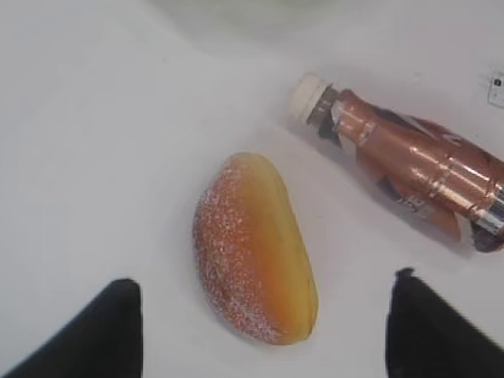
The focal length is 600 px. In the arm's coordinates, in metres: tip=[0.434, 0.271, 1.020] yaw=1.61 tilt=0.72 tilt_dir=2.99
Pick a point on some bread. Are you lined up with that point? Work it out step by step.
Bread: pixel (251, 256)
Spot straight below the gripper: (185, 356)
Gap right in the picture ≈ 0.029 m
Gap up in the picture ≈ 0.050 m
Picture right, in the arm's axes = (cos(yaw), sin(yaw)) = (cos(1.61), sin(1.61)) = (-0.039, 0.999)
Picture up, in the arm's axes = (-sin(yaw), cos(yaw)) = (-0.999, -0.039)
Move = gap right * picture right + gap up * picture up = 0.029 * (-0.039, 0.999) + 0.050 * (-0.999, -0.039) = (-0.051, 0.027) m
Target = tip + move = (0.434, 0.271) + (-0.051, 0.027) = (0.383, 0.298) m
Distance to move = sqrt((-0.051)^2 + 0.027^2) = 0.058 m
Lined up (within 0.02 m)? 0.058 >= 0.02, so no
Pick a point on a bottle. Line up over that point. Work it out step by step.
Bottle: pixel (431, 170)
Spot straight below the gripper: (185, 356)
Gap right in the picture ≈ 0.142 m
Gap up in the picture ≈ 0.109 m
Picture right, in the arm's axes = (cos(yaw), sin(yaw)) = (cos(1.61), sin(1.61)) = (-0.039, 0.999)
Picture up, in the arm's axes = (-sin(yaw), cos(yaw)) = (-0.999, -0.039)
Move = gap right * picture right + gap up * picture up = 0.142 * (-0.039, 0.999) + 0.109 * (-0.999, -0.039) = (-0.114, 0.138) m
Target = tip + move = (0.434, 0.271) + (-0.114, 0.138) = (0.320, 0.409) m
Distance to move = sqrt((-0.114)^2 + 0.138^2) = 0.179 m
Lined up before moving (within 0.02 m)? 0.179 >= 0.02, so no
